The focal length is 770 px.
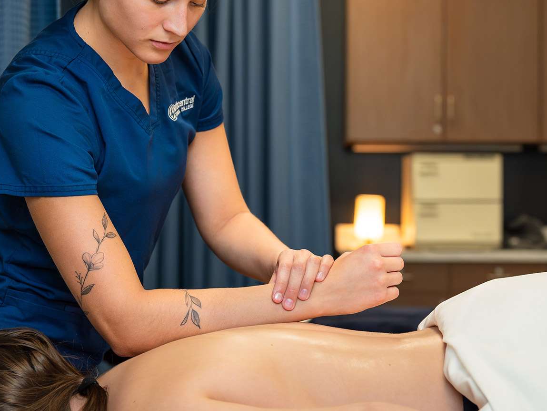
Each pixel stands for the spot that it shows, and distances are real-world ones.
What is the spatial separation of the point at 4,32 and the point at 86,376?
101cm

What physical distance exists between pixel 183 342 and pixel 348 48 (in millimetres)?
2855

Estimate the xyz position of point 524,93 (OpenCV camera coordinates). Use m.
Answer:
(1.25, -0.55, 3.82)

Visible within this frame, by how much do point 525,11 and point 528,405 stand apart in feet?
10.4

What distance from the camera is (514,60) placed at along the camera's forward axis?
3.81 m

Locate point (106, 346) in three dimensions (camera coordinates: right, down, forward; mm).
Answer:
(-329, 276, 1527)

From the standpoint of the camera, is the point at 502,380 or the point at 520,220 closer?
the point at 502,380

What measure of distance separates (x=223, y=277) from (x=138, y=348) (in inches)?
61.4

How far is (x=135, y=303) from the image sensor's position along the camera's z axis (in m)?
1.18

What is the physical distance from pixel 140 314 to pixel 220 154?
0.52m

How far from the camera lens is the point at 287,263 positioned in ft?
4.08

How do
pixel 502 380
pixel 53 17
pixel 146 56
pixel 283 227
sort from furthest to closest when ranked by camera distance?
pixel 283 227
pixel 53 17
pixel 146 56
pixel 502 380

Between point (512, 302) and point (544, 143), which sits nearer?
point (512, 302)

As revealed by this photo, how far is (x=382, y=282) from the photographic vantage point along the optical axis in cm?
125

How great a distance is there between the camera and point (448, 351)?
3.88 feet

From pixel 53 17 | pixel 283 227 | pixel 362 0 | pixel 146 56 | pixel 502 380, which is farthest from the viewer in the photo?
pixel 362 0

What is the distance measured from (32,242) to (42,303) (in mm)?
110

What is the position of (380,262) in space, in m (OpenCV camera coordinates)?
(0.17, 0.09, 1.25)

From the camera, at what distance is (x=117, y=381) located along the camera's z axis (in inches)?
46.6

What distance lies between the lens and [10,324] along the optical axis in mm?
1316

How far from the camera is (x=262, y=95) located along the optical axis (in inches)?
112

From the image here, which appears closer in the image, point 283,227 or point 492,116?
point 283,227

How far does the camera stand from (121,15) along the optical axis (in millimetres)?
1240
